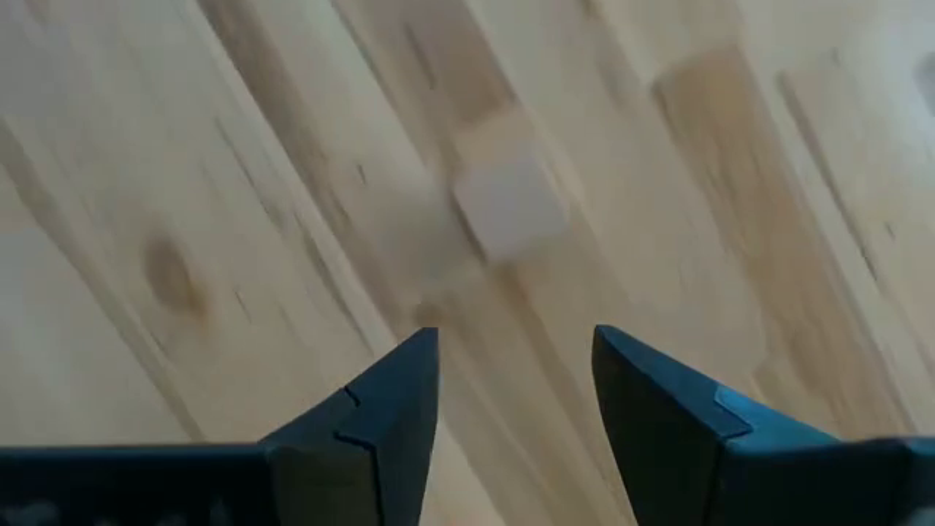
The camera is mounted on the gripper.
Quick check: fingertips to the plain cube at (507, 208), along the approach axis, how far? 0.086 m from the fingertips.
